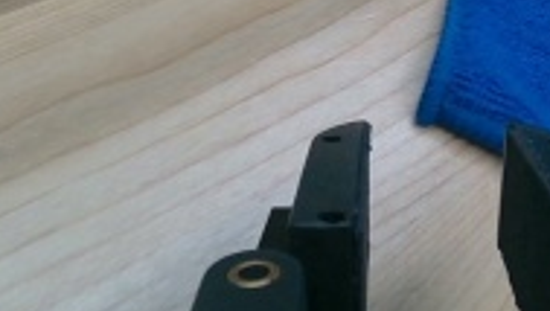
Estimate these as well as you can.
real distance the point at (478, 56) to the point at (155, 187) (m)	0.087
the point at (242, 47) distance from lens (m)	0.159
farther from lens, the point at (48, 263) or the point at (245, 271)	point at (48, 263)
